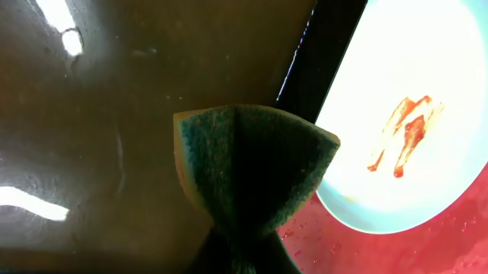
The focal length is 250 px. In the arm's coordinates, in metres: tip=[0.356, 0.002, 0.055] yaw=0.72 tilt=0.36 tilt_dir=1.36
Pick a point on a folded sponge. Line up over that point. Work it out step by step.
Folded sponge: pixel (252, 167)
Going straight down, the gripper lands at: (213, 167)
Gap right in the picture ≈ 0.000 m
Gap up in the picture ≈ 0.028 m
Picture right, in the arm's axes = (cos(yaw), sin(yaw)) = (cos(0.72), sin(0.72)) = (0.752, 0.659)
Picture up, in the arm's axes = (-sin(yaw), cos(yaw)) = (-0.659, 0.752)
Move = gap right × picture right + gap up × picture up = 0.000 × (0.752, 0.659) + 0.028 × (-0.659, 0.752) = (-0.018, 0.021) m
New position = tip + move = (0.356, 0.002) + (-0.018, 0.021) = (0.338, 0.023) m
Distance to move = √((-0.018)² + 0.021²) = 0.028 m
Lined up to begin with (within 0.02 m)? 0.028 ≥ 0.02, so no
